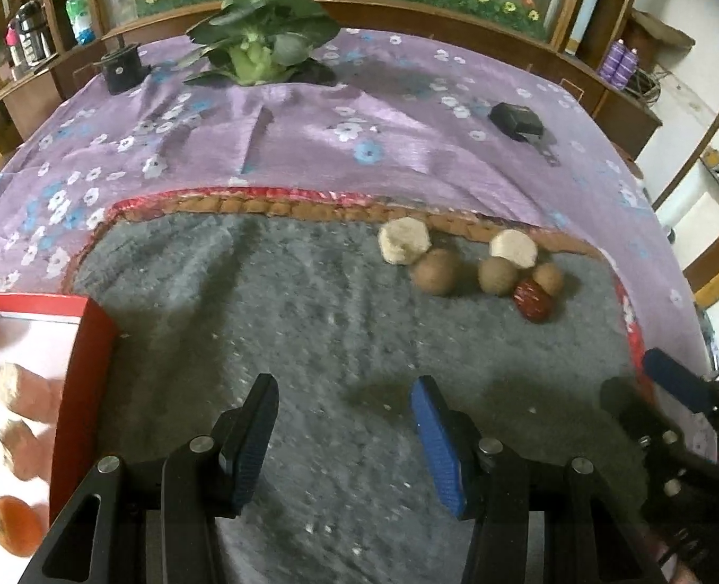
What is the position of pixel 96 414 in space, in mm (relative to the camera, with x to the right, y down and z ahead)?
(-126, 58, 111)

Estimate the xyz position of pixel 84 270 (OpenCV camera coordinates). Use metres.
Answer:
(-0.173, -0.016, 0.152)

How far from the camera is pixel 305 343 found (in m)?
0.152

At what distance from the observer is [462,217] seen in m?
0.201

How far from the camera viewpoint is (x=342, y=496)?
119 mm

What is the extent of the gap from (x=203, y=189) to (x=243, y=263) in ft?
0.217

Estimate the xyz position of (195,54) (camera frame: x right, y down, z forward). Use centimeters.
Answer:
(-15.2, -23.1, 22.2)

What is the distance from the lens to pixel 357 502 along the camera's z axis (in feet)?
0.388

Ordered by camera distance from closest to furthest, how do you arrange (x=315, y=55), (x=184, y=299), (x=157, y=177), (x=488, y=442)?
(x=488, y=442) < (x=184, y=299) < (x=157, y=177) < (x=315, y=55)

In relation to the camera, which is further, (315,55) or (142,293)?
(315,55)

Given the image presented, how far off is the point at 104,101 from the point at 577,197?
1.896 ft

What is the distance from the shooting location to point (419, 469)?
0.422 ft

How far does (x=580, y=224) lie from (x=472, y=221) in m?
0.126

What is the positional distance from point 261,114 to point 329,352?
8.75 inches

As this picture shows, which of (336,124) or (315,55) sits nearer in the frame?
(336,124)

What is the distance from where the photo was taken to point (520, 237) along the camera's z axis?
0.592 feet

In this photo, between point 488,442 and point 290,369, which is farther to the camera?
point 290,369

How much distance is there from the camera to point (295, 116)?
0.253m

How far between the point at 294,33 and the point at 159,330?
10.87 inches

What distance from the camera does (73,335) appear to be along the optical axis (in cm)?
10.3

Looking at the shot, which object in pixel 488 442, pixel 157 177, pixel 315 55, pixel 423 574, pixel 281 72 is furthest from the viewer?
pixel 315 55

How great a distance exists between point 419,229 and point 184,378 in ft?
0.469

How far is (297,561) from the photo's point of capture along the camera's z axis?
0.327 feet
